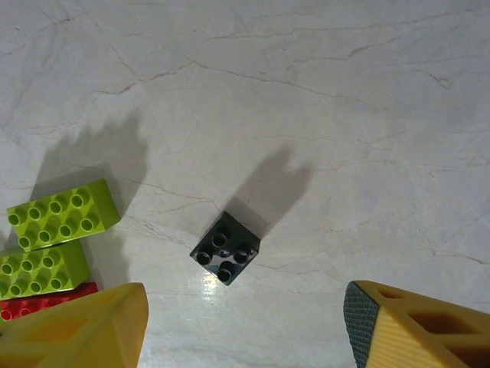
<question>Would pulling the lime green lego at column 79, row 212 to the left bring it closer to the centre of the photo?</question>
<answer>No.</answer>
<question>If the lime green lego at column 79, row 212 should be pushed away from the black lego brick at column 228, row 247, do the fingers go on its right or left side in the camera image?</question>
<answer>Right.</answer>
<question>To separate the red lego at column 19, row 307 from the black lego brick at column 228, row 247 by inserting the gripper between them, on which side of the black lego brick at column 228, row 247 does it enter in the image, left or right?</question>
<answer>Left.</answer>
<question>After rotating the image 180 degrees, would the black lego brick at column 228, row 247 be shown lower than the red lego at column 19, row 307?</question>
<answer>Yes.</answer>
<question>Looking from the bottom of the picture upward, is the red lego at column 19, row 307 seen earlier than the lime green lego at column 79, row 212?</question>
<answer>Yes.</answer>
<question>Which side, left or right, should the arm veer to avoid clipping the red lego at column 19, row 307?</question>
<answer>Right.</answer>
